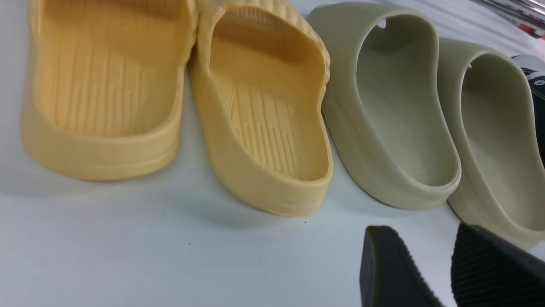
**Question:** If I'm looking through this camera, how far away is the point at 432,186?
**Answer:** 28.5 cm.

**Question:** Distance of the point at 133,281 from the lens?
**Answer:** 20.1 cm.

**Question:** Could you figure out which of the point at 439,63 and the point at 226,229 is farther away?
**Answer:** The point at 439,63.

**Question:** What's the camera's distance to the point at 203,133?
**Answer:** 26.7 cm.

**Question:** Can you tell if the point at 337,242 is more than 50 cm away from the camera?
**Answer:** No.

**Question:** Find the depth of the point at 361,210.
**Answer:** 30.0 cm.

